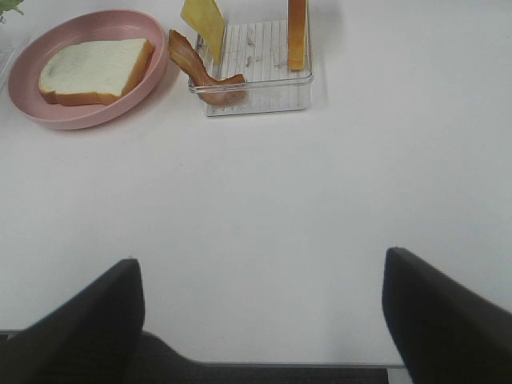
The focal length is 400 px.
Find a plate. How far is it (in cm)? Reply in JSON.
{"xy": [113, 24], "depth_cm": 56.9}
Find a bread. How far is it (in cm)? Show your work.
Pixel: (91, 72)
Opposite edges: (40, 76), (145, 70)
Span in pixels = sqrt((145 - 40)**2 + (76 - 70)**2) = 105 px
True span ~ 13.0 cm
Distance from the camera = focal length * true span / span in pixels = 400 * 13.0 / 105 = 49.5 cm
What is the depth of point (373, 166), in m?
0.39
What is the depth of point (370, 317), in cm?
31.3
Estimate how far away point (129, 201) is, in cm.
40.9
